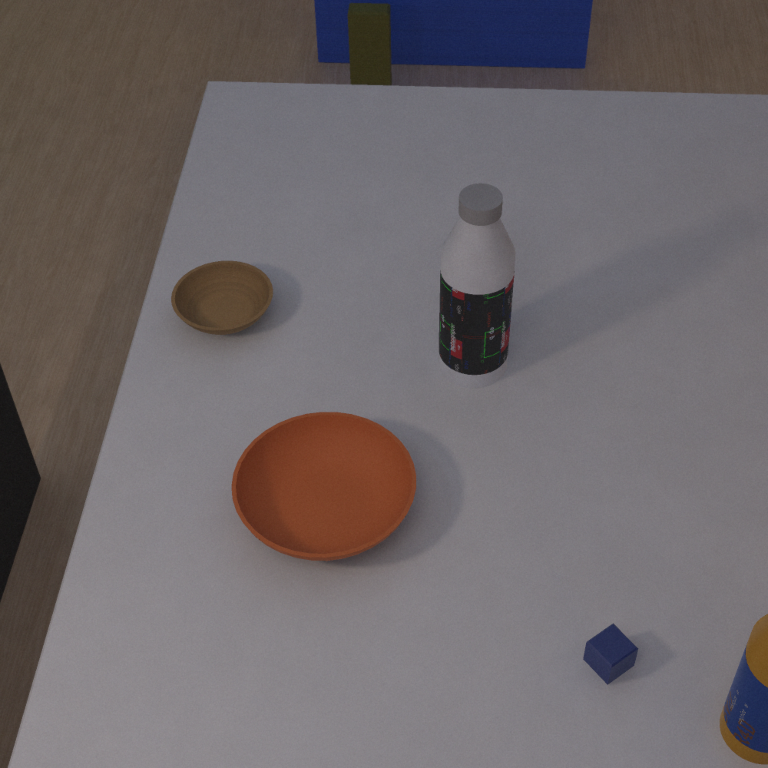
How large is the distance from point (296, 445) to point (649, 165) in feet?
1.50

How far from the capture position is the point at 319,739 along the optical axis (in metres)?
0.76

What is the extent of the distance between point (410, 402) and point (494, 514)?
12.1 centimetres

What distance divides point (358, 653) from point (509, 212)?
1.501 feet

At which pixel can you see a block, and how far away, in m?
[610, 653], 0.772 m

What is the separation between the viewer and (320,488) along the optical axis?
888mm

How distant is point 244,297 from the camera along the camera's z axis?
102.4 cm

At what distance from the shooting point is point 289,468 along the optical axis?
2.942 ft

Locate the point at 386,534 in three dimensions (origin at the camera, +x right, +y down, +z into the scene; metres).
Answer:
(0.002, 0.099, 0.826)

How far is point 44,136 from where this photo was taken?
2.32m

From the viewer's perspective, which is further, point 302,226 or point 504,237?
point 302,226

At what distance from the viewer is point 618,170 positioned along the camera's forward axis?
3.728ft

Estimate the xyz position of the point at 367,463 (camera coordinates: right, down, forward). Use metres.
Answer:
(-0.012, 0.057, 0.896)

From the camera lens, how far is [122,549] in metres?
0.86

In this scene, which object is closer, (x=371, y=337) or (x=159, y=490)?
(x=159, y=490)

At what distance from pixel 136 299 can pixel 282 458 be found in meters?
1.18

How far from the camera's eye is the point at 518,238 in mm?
1074

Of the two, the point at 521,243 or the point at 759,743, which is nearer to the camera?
the point at 759,743

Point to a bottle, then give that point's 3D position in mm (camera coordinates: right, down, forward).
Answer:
(476, 291), at (65, -65, 882)
